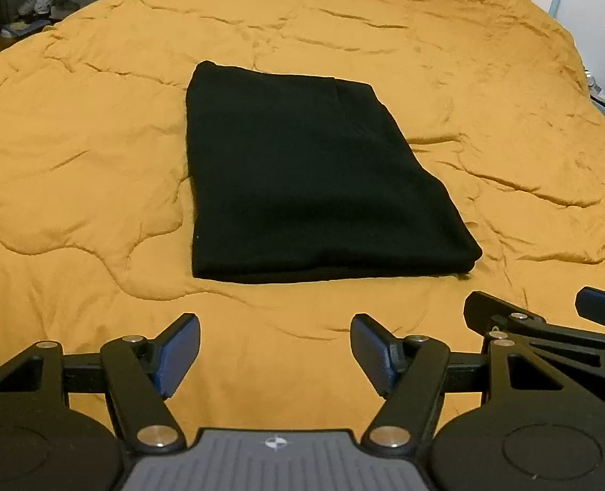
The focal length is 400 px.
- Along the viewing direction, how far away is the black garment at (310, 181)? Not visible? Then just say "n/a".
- The black garment at (310, 181) appears at a camera distance of 40.7 cm.
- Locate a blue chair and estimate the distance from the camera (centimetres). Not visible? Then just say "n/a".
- n/a
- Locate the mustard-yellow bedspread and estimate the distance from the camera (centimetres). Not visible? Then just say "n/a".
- (61, 171), 35.7 cm
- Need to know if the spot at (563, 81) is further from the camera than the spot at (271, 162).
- yes
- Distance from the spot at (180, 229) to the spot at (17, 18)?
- The actual distance between the spot at (17, 18) and the spot at (180, 229) is close to 270.1 cm.
